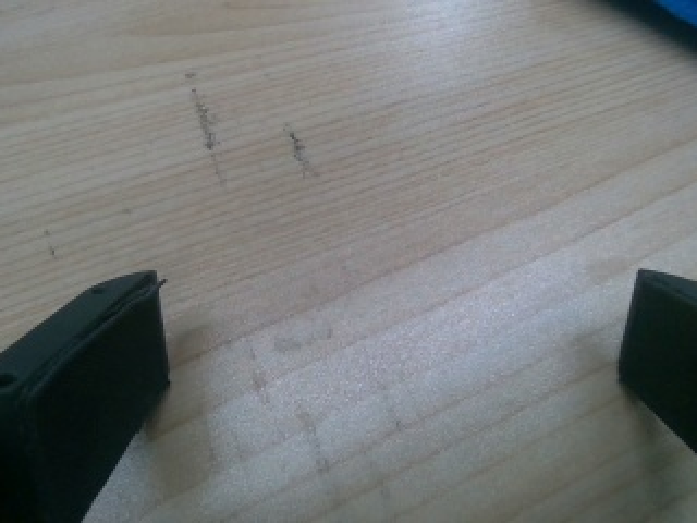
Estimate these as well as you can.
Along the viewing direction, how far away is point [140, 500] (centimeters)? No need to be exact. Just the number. 9
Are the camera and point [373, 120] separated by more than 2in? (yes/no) yes
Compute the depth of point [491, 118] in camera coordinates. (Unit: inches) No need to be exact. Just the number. 5
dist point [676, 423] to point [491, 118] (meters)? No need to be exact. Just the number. 0.08
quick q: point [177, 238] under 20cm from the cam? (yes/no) yes
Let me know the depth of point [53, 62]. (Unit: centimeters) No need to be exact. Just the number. 14
